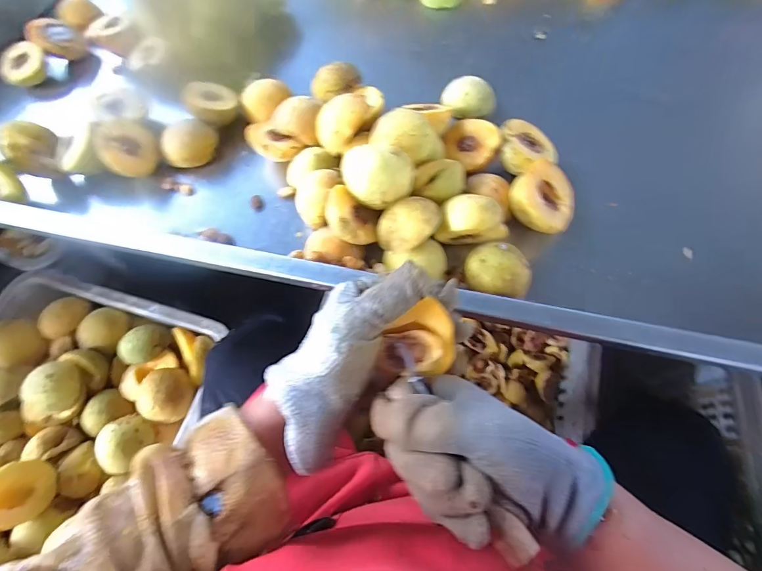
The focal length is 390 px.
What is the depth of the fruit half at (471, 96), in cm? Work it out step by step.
Edges: (439, 98), (496, 98)
Physical size ≈ 7.3 cm
Apparent size = 496 − 439 = 57 px
Depth = focal length × physical size / apparent size = 390 × 7.3 / 57 = 49.9 cm
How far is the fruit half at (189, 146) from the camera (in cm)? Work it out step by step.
Edges: (159, 143), (218, 143)
Physical size ≈ 7.3 cm
Apparent size = 218 − 159 = 59 px
Depth = focal length × physical size / apparent size = 390 × 7.3 / 59 = 48.3 cm
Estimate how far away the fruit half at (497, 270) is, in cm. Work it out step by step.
Edges: (463, 270), (531, 270)
Physical size ≈ 6.9 cm
Apparent size = 531 − 463 = 68 px
Depth = focal length × physical size / apparent size = 390 × 6.9 / 68 = 39.6 cm
